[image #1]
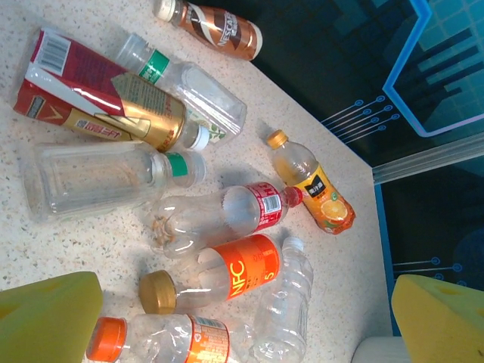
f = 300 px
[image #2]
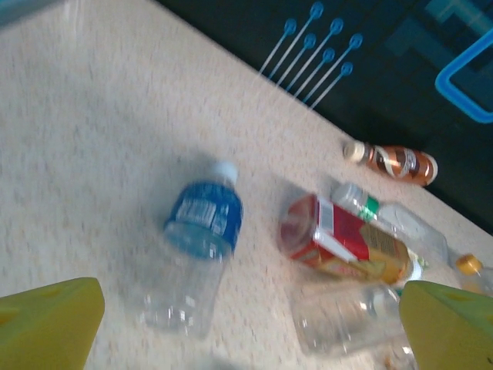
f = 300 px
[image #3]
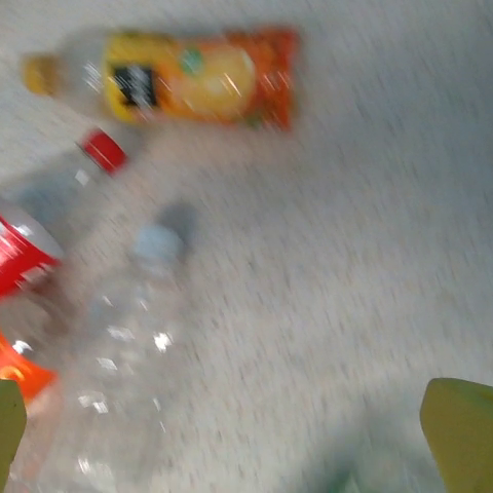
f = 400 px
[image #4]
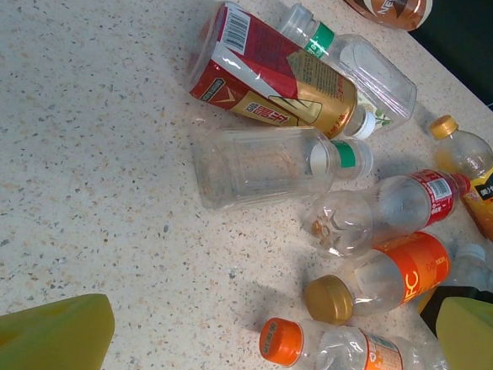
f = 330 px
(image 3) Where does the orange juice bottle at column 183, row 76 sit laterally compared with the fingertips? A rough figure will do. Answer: Just about 2 cm to the left.
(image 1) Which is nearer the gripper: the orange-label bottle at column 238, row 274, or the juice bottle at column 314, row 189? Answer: The orange-label bottle is nearer.
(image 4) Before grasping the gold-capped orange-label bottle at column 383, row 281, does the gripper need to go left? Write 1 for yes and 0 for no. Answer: 0
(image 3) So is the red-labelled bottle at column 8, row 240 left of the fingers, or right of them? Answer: I'd say left.
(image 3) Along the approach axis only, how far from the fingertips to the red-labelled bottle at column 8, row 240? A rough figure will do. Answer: About 15 cm along the axis.
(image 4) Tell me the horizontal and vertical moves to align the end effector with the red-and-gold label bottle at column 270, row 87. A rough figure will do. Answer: Needs 0 cm to the left and 3 cm up to point at the red-and-gold label bottle at column 270, row 87.
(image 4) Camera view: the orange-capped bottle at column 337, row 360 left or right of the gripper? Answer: right
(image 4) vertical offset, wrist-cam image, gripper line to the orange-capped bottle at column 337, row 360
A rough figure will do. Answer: Nudge it 15 cm down.
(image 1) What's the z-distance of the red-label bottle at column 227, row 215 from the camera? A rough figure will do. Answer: Roughly 33 cm.
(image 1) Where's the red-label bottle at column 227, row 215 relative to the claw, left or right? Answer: The red-label bottle at column 227, row 215? left.
